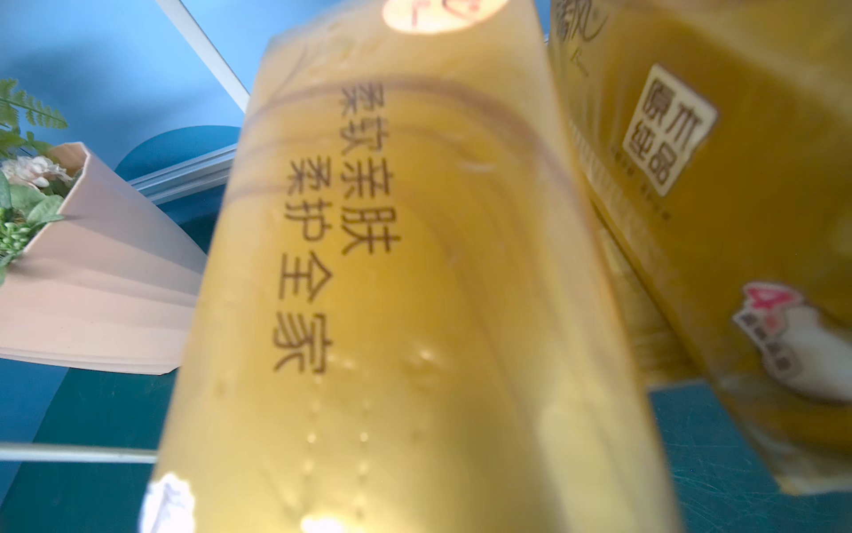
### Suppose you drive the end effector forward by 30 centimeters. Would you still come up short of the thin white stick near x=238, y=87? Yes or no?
no

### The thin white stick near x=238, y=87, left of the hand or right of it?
left

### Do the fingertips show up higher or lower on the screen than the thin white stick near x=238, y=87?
lower

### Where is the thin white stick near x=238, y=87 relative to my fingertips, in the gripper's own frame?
left by 11.5 centimeters / up by 10.5 centimeters / forward by 15.5 centimeters

